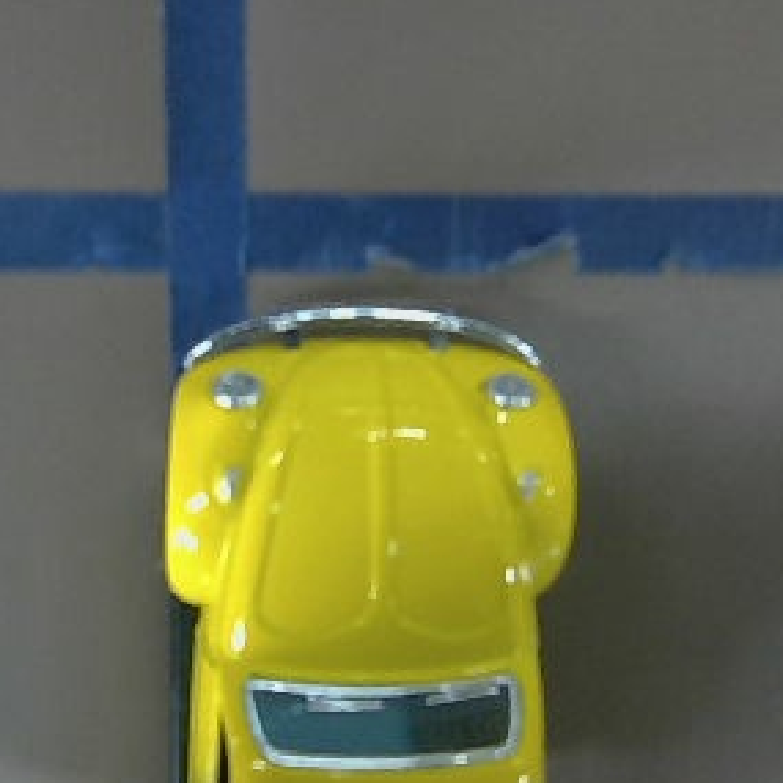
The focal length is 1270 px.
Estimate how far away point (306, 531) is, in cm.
13.3
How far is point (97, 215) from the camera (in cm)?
15.8
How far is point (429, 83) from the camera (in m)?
0.156
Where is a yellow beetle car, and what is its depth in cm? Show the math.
Position in the image: (372, 468)
Opposite edges: (190, 696), (542, 696)
Span in pixels = 542 - 190 = 352 px
Real span: about 3.8 cm
Depth = focal length * real span / span in pixels = 1270 * 3.8 / 352 = 13.7 cm
